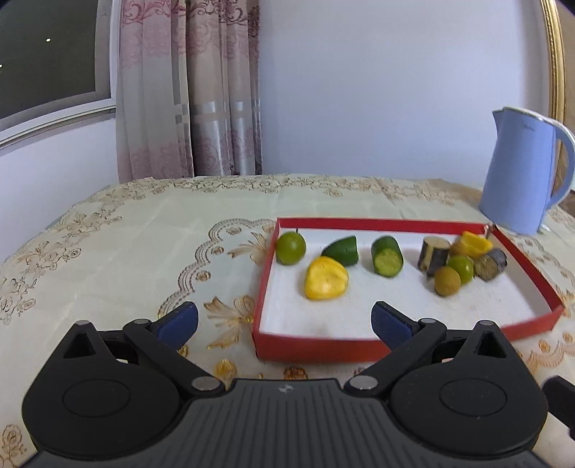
Between point (426, 107) and point (283, 259), which is at greater depth?
=> point (426, 107)
Between point (70, 353) and point (450, 232), which is at greater depth?
=> point (450, 232)
Between point (85, 229) and point (250, 81), which is at greater depth?
=> point (250, 81)
What's the z-distance of point (330, 202) from the camera, in cm? Number only.
=> 45.5
what's the real distance point (85, 229) to point (450, 232)
Give it in cm. Number only.
=> 59.4
Kindly provide the distance between point (250, 81) and point (426, 107). Give it in cm. Number only.
=> 75.5
